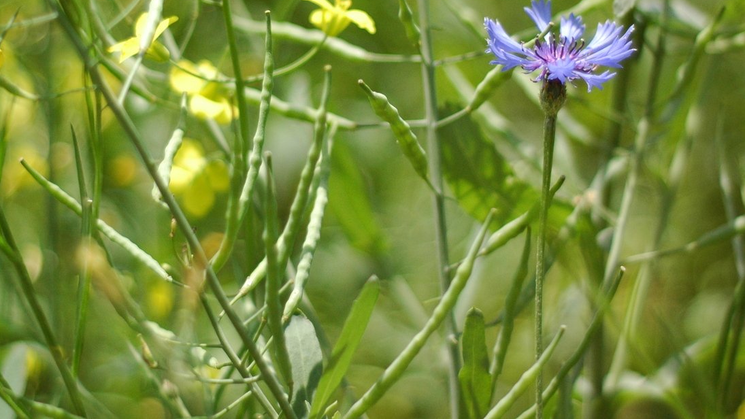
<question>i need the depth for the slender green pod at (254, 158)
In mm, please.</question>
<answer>around 313 mm</answer>
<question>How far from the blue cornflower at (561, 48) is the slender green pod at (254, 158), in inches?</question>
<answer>around 3.5 in</answer>
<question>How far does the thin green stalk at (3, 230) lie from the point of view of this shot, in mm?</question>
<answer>around 301 mm</answer>
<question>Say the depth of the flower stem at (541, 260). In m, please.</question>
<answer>around 0.297 m</answer>
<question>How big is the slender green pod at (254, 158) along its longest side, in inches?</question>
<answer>around 2.4 in</answer>
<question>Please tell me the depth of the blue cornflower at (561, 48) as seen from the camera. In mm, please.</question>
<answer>around 351 mm</answer>
